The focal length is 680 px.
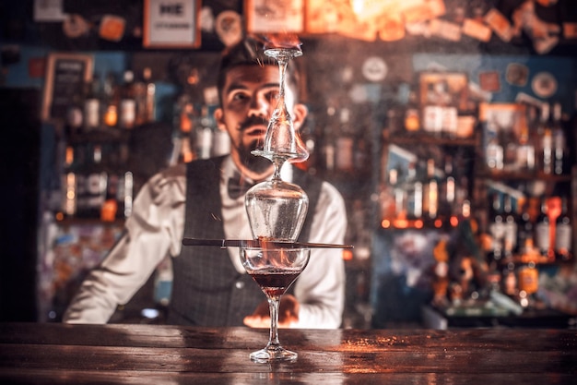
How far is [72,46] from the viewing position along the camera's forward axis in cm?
401

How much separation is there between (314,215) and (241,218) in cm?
35

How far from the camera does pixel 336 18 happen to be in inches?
150

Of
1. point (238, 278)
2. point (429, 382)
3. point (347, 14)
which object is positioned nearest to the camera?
point (429, 382)

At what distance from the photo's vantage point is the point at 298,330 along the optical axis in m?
1.76

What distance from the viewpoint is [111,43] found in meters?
4.02

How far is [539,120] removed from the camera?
4.27 meters

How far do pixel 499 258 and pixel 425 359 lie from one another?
2925 millimetres

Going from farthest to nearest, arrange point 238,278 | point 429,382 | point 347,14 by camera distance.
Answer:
point 347,14, point 238,278, point 429,382

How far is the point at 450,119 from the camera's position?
4.07 metres

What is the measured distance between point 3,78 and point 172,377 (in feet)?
11.4

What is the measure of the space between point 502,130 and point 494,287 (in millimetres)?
994

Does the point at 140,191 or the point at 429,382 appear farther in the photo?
the point at 140,191

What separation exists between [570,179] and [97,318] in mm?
2866

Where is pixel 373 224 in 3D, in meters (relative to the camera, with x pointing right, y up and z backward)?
(0.50, -0.19, -3.96)

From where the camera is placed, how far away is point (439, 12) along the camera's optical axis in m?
4.00

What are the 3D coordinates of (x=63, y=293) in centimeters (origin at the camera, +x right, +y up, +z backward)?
(-131, -58, -394)

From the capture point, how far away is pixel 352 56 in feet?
13.1

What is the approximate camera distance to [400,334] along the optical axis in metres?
1.67

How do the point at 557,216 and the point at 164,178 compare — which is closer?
the point at 164,178

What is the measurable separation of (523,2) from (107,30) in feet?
8.22

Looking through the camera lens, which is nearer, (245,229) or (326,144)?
(245,229)

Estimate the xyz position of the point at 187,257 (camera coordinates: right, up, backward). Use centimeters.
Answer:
(-48, -31, -322)
